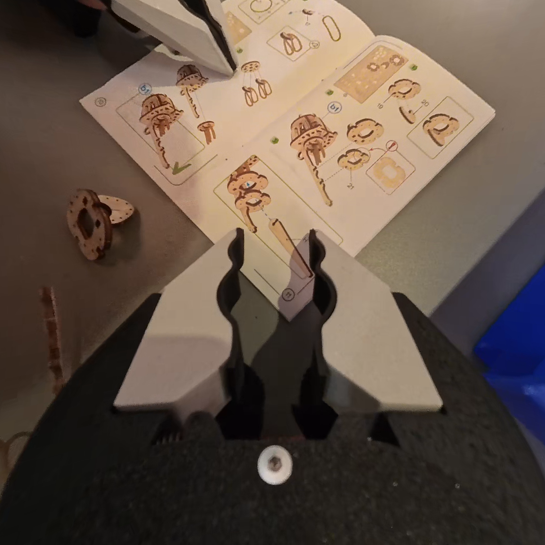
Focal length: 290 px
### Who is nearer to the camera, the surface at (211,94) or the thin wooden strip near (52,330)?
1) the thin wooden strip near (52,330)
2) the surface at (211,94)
1) the thin wooden strip near (52,330)

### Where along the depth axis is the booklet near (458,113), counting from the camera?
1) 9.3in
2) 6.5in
2) 6.5in

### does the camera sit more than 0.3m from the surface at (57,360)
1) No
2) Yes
1) No

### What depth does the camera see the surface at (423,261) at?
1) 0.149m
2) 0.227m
1) 0.149m

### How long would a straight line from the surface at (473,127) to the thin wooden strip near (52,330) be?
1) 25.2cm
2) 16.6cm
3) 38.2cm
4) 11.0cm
1) 25.2cm

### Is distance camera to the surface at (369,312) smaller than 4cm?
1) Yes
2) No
2) No

